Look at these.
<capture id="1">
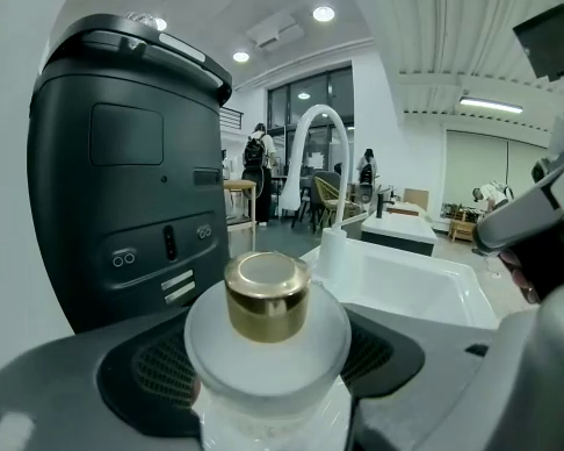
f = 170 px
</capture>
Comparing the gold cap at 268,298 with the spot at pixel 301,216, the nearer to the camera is the gold cap at 268,298.
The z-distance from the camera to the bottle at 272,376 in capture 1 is 62 millimeters.
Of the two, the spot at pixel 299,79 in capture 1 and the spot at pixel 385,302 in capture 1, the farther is the spot at pixel 299,79 in capture 1.
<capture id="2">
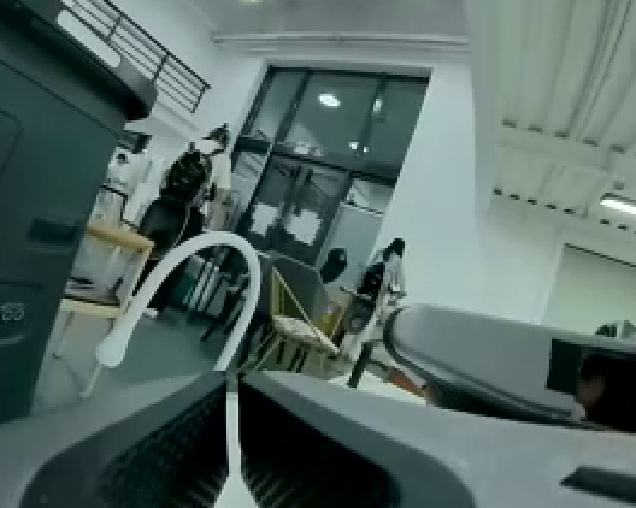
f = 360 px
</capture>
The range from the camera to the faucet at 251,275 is 494 millimeters.
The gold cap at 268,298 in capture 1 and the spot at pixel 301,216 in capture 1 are 2973 millimeters apart.
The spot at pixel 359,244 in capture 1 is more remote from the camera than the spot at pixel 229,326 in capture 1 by 526 millimeters.
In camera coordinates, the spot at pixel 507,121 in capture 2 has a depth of 2959 millimeters.
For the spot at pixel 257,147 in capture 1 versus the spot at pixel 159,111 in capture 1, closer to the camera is the spot at pixel 159,111 in capture 1.
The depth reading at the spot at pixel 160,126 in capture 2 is 5957 millimeters.
